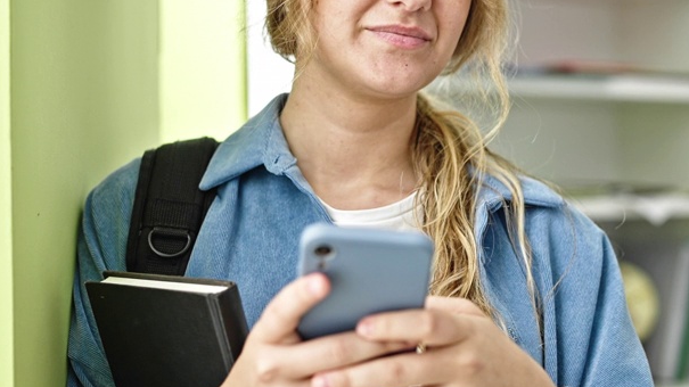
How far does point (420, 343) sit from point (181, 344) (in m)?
0.23

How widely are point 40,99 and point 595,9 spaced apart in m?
2.15

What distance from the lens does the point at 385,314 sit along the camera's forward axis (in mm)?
735

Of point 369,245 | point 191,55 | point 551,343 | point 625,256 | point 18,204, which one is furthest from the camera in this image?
point 625,256

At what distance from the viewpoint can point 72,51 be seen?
1089 millimetres

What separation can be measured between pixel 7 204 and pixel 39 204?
0.09 meters

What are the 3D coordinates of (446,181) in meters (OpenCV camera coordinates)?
(0.10, -0.01, 1.13)

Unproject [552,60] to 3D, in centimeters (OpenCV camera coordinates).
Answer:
(50, -32, 284)

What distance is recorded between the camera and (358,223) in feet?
3.69

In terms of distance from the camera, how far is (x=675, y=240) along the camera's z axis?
2735 mm

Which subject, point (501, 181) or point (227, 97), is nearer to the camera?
point (501, 181)

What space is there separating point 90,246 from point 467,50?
410 millimetres

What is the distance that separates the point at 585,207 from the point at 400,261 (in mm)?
1812

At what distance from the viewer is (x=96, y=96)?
3.95 ft

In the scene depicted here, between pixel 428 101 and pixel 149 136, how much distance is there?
40 centimetres

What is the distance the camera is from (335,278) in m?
0.70

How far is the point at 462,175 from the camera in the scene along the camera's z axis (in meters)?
1.14

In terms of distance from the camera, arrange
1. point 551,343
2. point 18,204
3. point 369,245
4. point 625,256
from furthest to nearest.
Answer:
point 625,256, point 551,343, point 18,204, point 369,245

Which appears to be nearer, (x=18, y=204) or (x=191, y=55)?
(x=18, y=204)

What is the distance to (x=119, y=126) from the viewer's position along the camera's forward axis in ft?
4.32

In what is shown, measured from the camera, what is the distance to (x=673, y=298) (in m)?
2.68

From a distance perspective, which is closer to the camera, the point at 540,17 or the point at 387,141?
the point at 387,141

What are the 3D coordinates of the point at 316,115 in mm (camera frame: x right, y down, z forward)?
(-27, -74, 1142)
